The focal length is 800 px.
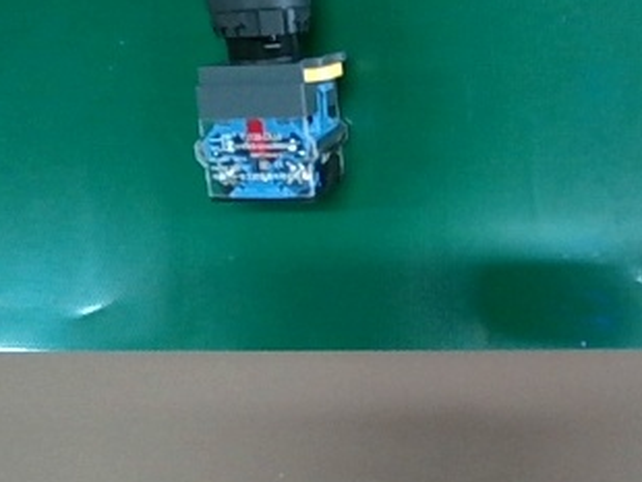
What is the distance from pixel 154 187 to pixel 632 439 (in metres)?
0.206

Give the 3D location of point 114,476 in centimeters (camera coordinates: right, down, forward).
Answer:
(-9.3, 11.0, 39.4)

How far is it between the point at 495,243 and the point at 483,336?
1.17 inches

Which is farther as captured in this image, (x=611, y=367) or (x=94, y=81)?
(x=611, y=367)

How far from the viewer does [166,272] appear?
0.279m

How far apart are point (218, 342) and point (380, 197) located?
7.5 centimetres

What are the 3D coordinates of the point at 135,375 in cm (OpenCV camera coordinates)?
(-8.1, 6.0, 38.0)

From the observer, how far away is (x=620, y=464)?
1.022 feet

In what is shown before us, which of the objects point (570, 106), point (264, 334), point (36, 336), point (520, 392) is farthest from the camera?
point (520, 392)

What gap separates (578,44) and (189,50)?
4.77 inches

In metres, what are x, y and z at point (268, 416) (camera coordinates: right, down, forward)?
(-0.022, 0.077, 0.362)

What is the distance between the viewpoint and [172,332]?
0.924ft

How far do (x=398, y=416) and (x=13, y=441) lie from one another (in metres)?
0.191

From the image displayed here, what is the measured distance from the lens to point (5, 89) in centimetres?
28.5

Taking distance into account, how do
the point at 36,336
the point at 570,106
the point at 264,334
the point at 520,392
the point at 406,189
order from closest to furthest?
the point at 570,106 → the point at 406,189 → the point at 264,334 → the point at 36,336 → the point at 520,392

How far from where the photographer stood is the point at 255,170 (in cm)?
23.4

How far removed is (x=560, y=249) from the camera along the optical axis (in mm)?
233

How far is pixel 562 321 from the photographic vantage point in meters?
0.236

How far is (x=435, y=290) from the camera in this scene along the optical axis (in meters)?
0.248

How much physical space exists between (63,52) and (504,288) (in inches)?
6.36

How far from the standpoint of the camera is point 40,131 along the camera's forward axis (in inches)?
11.19

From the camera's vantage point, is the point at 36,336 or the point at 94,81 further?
the point at 36,336

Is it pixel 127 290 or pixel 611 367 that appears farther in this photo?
pixel 611 367
